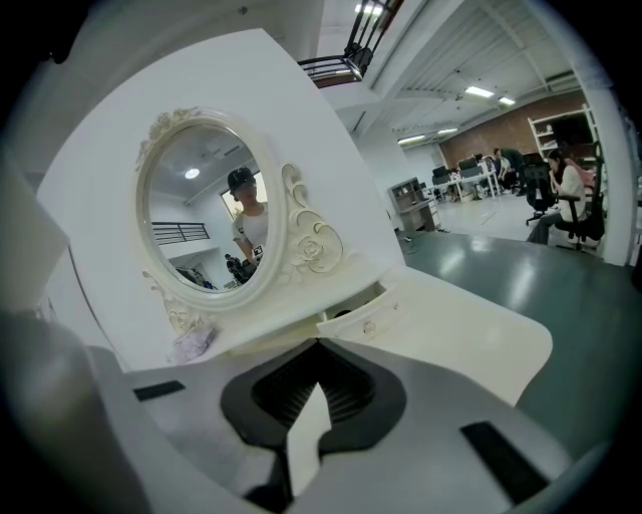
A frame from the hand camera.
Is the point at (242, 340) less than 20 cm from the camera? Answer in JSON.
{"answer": false}

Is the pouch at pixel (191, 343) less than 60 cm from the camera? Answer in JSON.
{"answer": true}

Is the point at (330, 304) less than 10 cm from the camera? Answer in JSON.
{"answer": false}

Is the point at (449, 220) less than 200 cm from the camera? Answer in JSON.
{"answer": false}

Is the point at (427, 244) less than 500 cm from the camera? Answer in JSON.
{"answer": true}

